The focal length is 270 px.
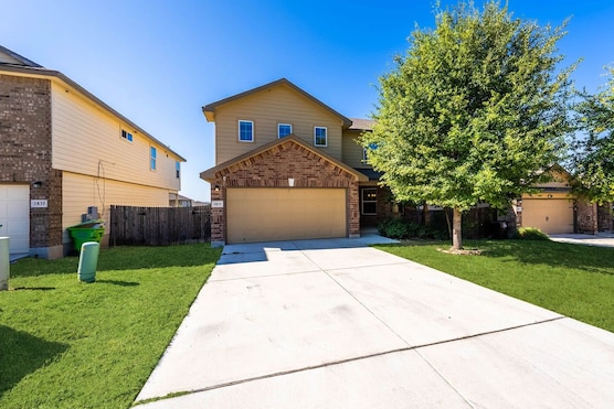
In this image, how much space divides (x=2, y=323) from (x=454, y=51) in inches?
454

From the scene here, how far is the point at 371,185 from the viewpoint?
15429 mm

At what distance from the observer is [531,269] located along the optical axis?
679cm

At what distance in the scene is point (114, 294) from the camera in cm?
535

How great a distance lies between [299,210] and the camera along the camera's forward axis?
469 inches

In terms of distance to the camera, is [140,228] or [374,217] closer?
[140,228]

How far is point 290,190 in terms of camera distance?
1179cm

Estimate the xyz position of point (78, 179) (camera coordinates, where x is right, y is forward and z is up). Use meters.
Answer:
(-8.52, 10.62, 0.95)

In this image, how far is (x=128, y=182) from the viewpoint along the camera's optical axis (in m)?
14.6

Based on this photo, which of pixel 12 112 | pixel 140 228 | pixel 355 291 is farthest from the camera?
pixel 140 228

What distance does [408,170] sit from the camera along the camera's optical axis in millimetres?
8478

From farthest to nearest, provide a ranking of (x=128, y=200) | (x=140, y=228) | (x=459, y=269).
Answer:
(x=128, y=200) > (x=140, y=228) > (x=459, y=269)

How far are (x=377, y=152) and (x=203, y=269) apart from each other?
6.93 meters

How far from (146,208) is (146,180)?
5.79 meters

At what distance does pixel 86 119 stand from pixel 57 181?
305 cm

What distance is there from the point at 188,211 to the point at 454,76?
11.3 metres

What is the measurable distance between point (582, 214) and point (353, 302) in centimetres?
1911

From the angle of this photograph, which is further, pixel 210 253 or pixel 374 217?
pixel 374 217

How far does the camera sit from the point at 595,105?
22.9 ft

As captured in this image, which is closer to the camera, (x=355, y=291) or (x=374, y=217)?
(x=355, y=291)

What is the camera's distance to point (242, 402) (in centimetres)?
248

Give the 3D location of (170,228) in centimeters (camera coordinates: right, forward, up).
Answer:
(-589, 1211, -106)

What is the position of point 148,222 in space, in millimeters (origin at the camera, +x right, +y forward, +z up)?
(-6812, 12086, -764)
